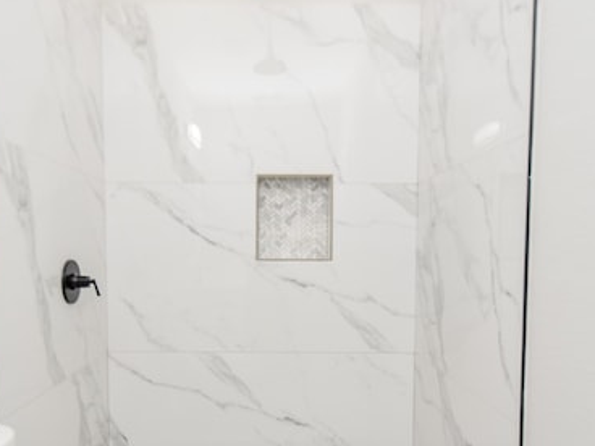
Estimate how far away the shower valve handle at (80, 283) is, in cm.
157.6
